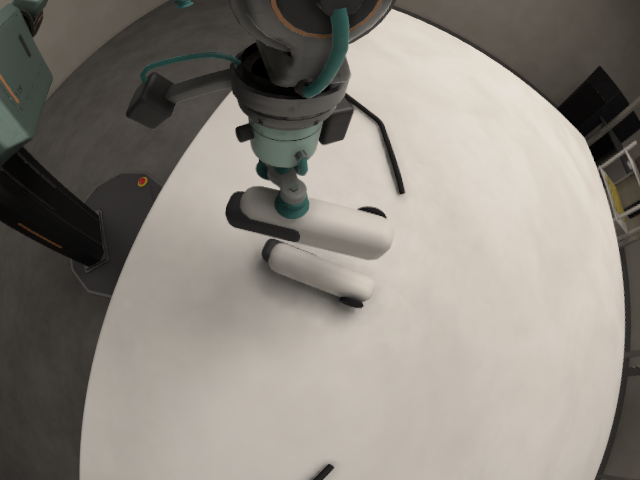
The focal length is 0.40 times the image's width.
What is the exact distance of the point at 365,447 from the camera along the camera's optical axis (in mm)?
315

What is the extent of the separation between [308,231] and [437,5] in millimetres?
4424

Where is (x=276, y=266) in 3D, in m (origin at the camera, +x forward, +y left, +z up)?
(0.348, 0.059, -0.036)

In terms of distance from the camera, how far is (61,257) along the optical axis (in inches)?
36.50

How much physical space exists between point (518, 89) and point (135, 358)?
5.408 ft

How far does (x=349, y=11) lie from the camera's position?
0.204 ft

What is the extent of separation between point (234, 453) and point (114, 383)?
0.22 meters

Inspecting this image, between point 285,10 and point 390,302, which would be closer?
point 285,10

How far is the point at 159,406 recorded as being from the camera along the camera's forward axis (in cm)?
28.5

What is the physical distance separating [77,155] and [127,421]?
5.903 feet

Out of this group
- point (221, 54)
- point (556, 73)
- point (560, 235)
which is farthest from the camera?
point (556, 73)

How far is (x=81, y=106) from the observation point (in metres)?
1.26

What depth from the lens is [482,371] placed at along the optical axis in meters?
0.38

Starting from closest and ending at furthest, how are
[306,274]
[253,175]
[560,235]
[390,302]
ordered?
[306,274], [390,302], [253,175], [560,235]

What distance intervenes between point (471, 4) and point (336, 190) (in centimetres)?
430.8

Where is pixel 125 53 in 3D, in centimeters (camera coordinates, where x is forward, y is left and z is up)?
(152.0, 187.1, 179.4)

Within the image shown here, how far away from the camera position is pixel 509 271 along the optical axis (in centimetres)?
46.8

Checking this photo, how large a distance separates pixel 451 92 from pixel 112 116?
2.02m

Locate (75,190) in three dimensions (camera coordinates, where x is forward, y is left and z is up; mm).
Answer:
(1059, 1493, 302)

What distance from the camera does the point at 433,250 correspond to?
0.45 metres

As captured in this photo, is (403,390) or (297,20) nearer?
(297,20)

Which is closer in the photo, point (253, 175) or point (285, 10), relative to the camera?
point (285, 10)

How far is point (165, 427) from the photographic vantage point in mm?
275
